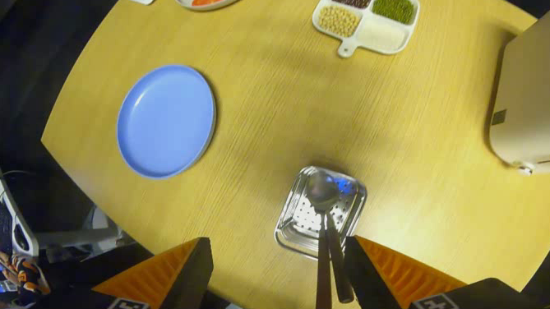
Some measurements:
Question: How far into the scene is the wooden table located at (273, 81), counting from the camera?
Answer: Its depth is about 39.7 cm.

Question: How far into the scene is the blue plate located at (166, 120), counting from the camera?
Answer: Its depth is about 43.4 cm.

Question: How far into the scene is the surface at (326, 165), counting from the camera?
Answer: Its depth is about 35.7 cm.

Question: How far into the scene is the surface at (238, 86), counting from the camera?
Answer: Its depth is about 41.1 cm.

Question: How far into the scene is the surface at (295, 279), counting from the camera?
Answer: Its depth is about 34.7 cm.

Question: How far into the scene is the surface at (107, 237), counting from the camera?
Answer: Its depth is about 118.8 cm.

